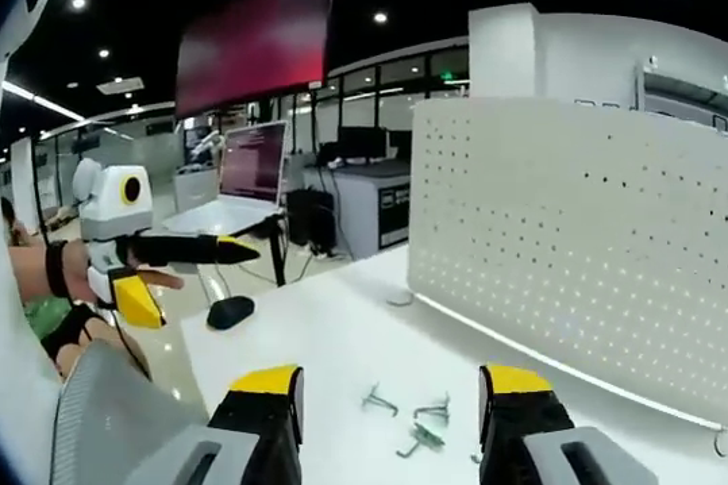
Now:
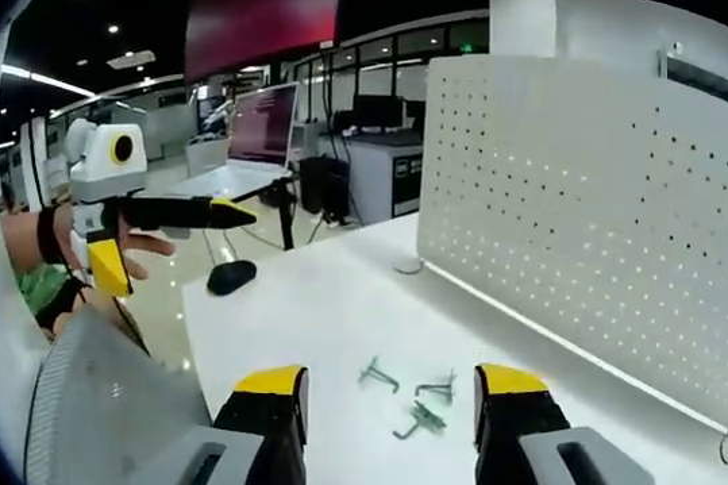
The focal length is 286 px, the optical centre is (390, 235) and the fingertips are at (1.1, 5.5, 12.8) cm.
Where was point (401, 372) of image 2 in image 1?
[400, 397]
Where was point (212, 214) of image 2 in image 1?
[219, 251]
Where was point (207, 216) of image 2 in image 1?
[214, 253]
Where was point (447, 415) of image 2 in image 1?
[445, 434]
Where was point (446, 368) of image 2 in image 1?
[441, 391]
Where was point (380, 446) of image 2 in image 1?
[384, 464]
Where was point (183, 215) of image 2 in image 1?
[190, 252]
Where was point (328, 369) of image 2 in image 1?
[331, 395]
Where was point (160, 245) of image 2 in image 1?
[168, 280]
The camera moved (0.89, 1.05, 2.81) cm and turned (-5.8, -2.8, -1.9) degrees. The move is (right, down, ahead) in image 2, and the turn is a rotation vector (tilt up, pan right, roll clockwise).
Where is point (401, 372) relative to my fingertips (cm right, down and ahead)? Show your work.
Match in image 1: (400, 397)
Lens distortion: too large to triangulate
Depth ≈ 31.3 cm
Right of the camera ≈ 1.3 cm
Down from the camera ≈ 16.3 cm
From the fingertips = (right, down, depth) - fingertips = (1.3, 16.3, 31.3) - (1.1, 5.5, 12.8) = (0.2, 10.8, 18.5) cm
Between the fingers? no
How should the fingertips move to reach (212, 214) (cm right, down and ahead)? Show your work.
Match in image 1: (219, 251)
Lens distortion: too large to triangulate
Depth ≈ 22.5 cm
Right of the camera ≈ -16.3 cm
Down from the camera ≈ -2.0 cm
From the fingertips = (right, down, depth) - fingertips = (-16.3, -2.0, 22.5) - (1.1, 5.5, 12.8) = (-17.4, -7.5, 9.7) cm
Between the fingers? no
